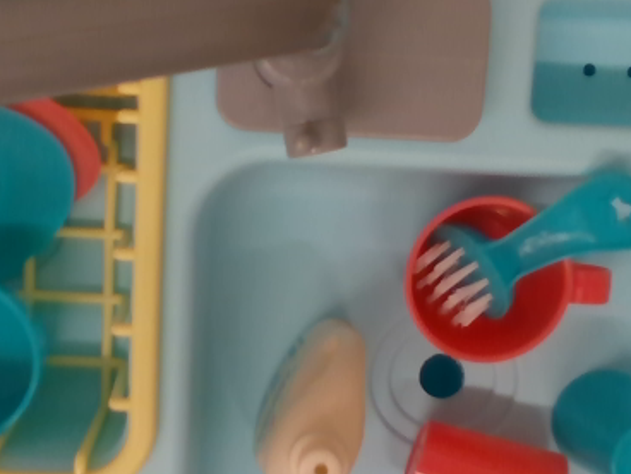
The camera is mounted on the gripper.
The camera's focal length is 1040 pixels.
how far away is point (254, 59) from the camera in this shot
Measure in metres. Estimated at 0.197 m.
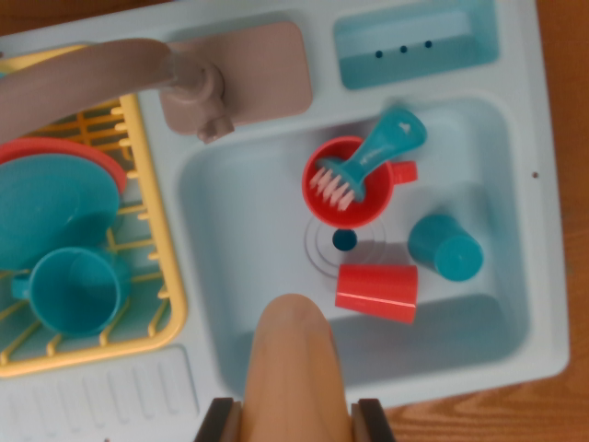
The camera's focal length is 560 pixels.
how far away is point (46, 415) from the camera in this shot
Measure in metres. Estimated at 0.359 m.
